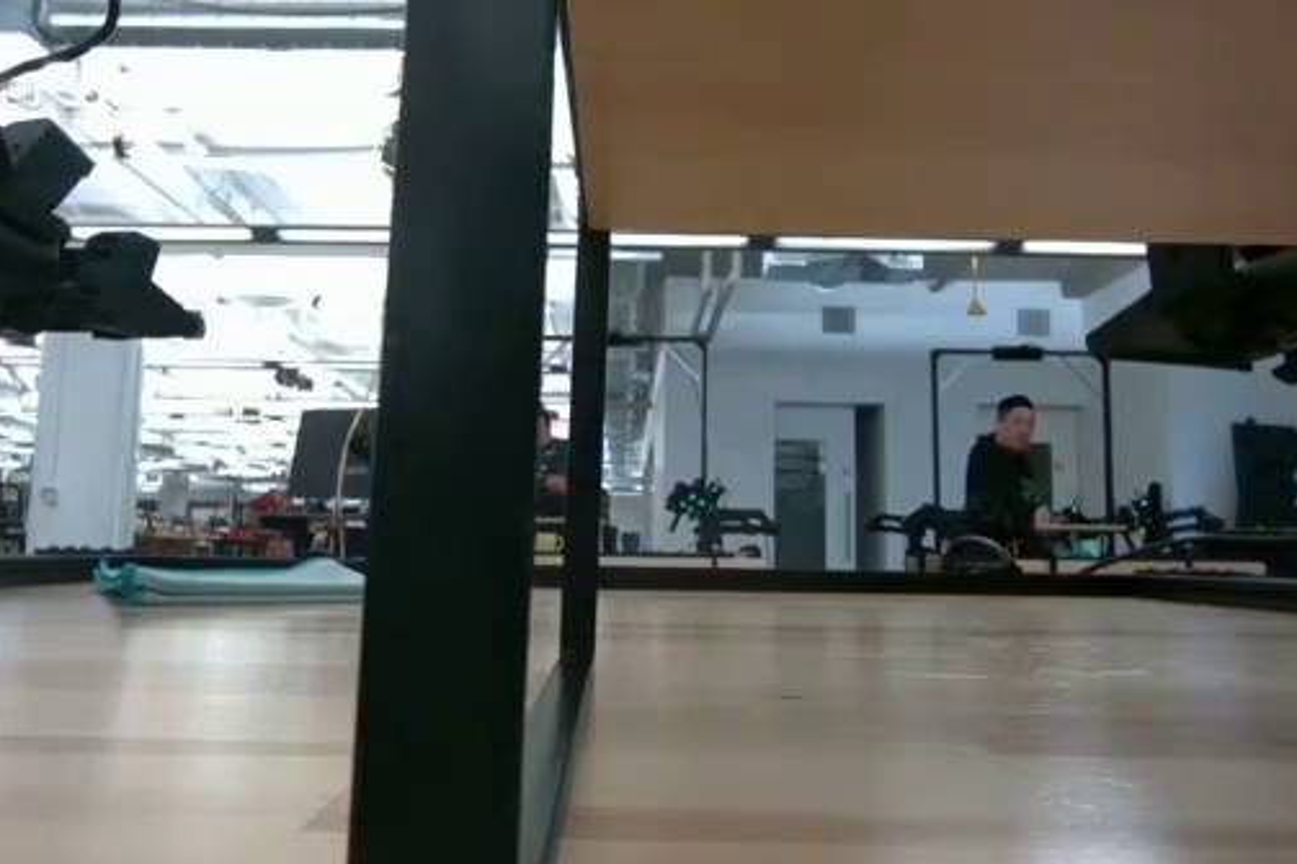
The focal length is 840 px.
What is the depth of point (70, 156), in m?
0.49
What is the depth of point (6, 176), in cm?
46.5
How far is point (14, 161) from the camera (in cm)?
46.8
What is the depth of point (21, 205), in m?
0.47
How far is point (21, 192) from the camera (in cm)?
47.0
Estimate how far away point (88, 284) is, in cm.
45.3
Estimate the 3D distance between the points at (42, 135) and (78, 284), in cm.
9.6
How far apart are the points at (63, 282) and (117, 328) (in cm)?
4.1
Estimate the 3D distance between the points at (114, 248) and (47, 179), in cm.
7.6
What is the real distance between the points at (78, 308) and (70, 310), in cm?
0.9
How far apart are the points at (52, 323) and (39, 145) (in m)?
0.12
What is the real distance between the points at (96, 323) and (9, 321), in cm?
13.2
